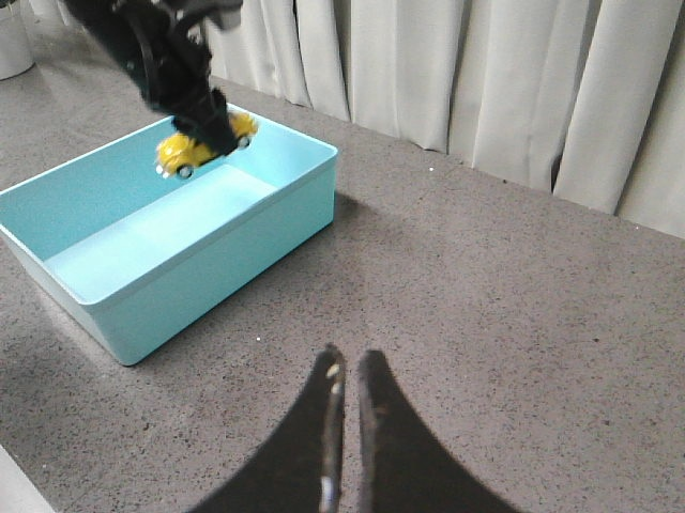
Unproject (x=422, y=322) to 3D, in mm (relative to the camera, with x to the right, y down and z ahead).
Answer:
(78, 79, 539)

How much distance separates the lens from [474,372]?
1.605 feet

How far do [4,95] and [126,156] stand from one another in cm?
54.9

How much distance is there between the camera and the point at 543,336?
1.701 feet

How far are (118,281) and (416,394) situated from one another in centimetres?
35.8

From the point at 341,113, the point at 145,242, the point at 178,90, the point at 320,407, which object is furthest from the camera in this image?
the point at 341,113

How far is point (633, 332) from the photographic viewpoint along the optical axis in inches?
20.29

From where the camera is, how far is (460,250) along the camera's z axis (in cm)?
61.8

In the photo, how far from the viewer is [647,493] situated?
40.0 cm

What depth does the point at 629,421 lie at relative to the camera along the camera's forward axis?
44.6 cm

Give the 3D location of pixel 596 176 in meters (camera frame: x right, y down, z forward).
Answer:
(0.300, -0.082, 0.633)

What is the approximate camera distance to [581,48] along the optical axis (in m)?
0.56

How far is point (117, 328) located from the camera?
469 mm

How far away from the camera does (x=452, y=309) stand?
55.0 cm

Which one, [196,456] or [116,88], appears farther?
[116,88]

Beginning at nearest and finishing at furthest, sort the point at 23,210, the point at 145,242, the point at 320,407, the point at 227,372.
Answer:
the point at 320,407 → the point at 227,372 → the point at 23,210 → the point at 145,242

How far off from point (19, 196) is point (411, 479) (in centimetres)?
63.7

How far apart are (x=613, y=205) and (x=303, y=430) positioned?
2.176 feet

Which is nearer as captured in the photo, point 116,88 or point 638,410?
point 638,410

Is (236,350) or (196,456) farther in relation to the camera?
(236,350)

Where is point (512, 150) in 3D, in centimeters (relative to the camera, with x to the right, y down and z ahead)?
(21.2, -12.2, 67.5)

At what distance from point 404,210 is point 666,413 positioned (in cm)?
35.8

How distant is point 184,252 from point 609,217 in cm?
50.3
